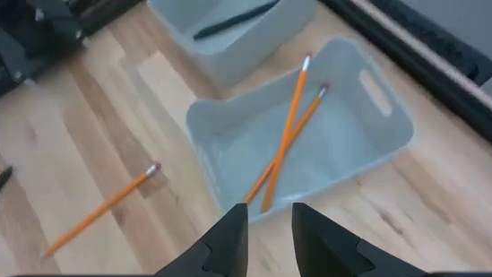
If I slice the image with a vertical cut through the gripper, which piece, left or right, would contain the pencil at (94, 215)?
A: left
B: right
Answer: A
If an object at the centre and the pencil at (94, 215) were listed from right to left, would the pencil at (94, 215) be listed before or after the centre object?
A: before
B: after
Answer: B
